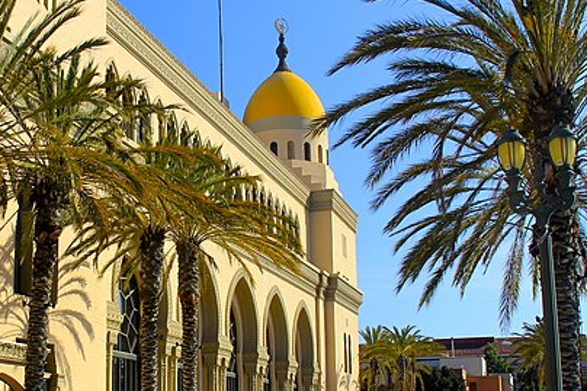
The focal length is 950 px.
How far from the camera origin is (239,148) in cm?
4966

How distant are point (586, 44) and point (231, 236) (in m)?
14.4

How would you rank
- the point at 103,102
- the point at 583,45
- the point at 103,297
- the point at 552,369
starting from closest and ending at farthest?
the point at 552,369, the point at 583,45, the point at 103,102, the point at 103,297

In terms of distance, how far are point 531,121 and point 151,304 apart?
43.5ft

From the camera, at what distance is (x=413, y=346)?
7181 centimetres

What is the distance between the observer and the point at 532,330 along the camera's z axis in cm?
7108

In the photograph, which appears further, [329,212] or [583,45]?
[329,212]

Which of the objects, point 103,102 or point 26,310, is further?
point 26,310

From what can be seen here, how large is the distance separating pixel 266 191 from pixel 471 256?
31.6 meters

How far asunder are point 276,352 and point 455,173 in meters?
36.3

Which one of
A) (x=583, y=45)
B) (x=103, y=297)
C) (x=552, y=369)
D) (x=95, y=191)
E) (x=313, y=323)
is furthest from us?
(x=313, y=323)

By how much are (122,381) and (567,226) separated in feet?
71.5

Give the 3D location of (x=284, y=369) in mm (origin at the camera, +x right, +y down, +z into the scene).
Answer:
(-526, 9973, 54357)

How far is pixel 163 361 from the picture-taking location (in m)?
37.4

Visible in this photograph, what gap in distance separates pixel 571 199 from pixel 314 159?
53268mm

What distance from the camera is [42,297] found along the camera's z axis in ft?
66.1

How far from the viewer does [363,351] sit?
74.2m

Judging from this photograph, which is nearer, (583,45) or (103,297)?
(583,45)

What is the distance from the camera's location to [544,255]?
13.6 m

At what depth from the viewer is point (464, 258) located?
23226 mm

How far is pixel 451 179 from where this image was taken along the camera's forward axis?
19962 millimetres

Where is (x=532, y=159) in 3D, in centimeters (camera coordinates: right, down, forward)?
(467, -69, 1958)

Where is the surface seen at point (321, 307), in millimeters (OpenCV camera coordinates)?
(1825, 7283, 62295)
